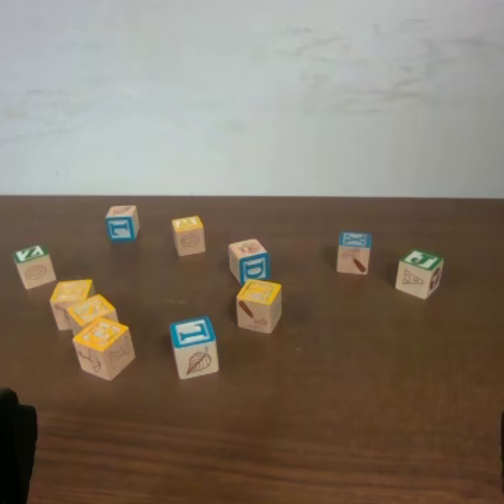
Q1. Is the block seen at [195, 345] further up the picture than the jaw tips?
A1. yes

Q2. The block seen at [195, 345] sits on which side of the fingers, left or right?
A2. left

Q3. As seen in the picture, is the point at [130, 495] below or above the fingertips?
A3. below

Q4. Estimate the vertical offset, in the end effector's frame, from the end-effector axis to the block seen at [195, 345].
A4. down 125 millimeters

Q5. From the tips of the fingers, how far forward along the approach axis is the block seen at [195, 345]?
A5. 196 millimeters

